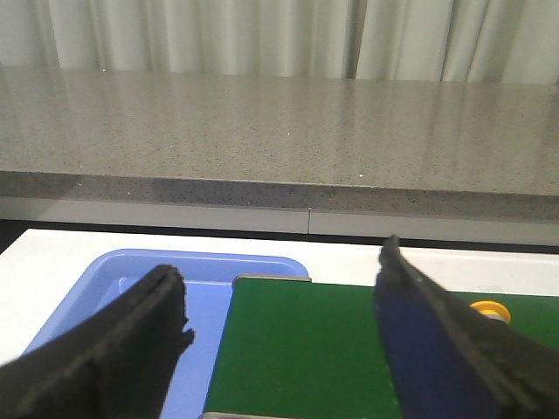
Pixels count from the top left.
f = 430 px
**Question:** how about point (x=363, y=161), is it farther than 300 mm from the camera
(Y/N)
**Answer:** Y

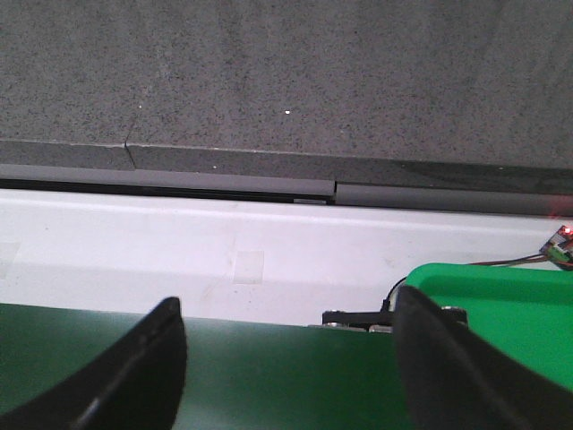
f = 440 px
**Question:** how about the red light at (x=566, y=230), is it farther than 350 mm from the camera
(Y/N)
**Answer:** Y

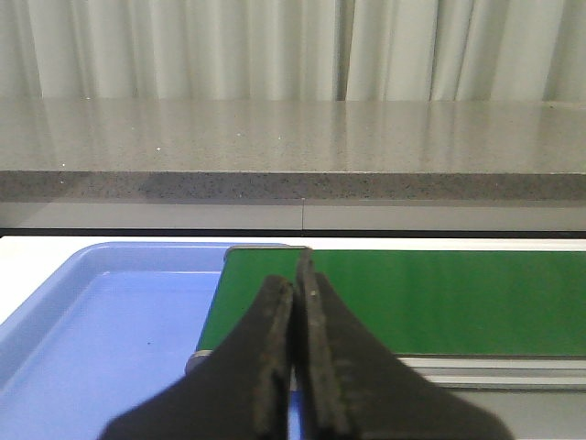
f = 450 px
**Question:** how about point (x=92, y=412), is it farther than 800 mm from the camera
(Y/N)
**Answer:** N

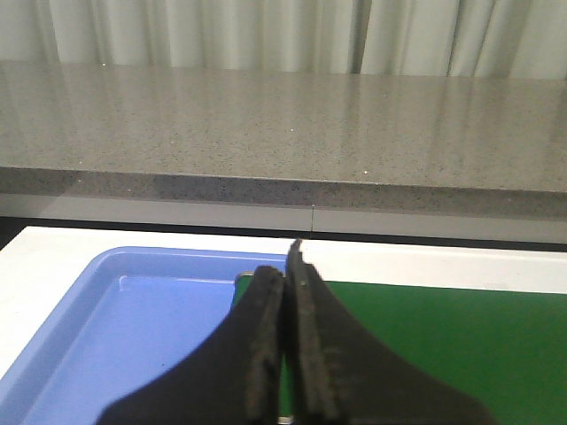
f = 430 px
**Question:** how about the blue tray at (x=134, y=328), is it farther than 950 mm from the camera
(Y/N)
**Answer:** N

